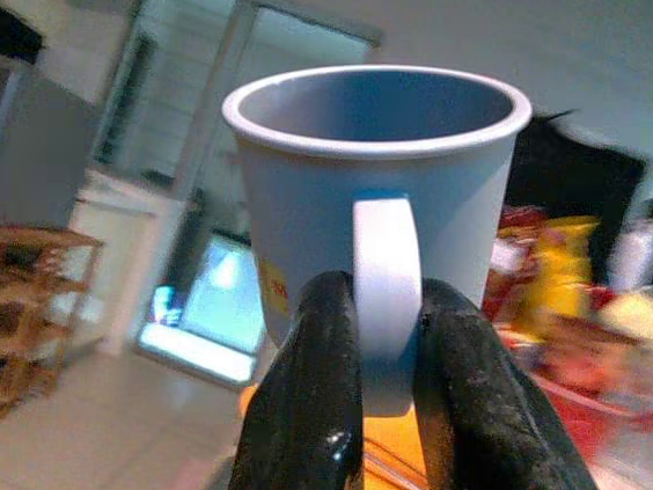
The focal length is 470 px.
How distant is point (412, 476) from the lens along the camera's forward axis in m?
0.311

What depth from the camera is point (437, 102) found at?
0.155 metres

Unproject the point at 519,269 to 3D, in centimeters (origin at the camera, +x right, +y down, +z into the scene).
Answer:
(23.8, 3.0, 56.8)

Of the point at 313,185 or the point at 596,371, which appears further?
the point at 596,371

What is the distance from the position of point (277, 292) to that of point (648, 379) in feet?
1.799

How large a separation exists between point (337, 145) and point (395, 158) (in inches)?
0.48

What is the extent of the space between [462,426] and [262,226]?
84 mm

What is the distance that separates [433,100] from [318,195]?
72 millimetres

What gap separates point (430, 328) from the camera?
7.6cm

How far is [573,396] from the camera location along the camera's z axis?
1.491 feet

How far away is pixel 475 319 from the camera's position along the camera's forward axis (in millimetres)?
74

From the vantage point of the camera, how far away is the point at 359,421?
0.058m

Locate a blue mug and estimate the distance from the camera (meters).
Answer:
(373, 199), 0.101 meters

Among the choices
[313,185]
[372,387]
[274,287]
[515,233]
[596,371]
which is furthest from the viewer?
[515,233]

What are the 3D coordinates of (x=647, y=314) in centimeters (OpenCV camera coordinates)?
(39.7, 8.6, 56.0)

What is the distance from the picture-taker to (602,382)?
18.00 inches

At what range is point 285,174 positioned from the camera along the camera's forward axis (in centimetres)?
11.0

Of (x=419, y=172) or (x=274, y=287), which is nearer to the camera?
(x=419, y=172)
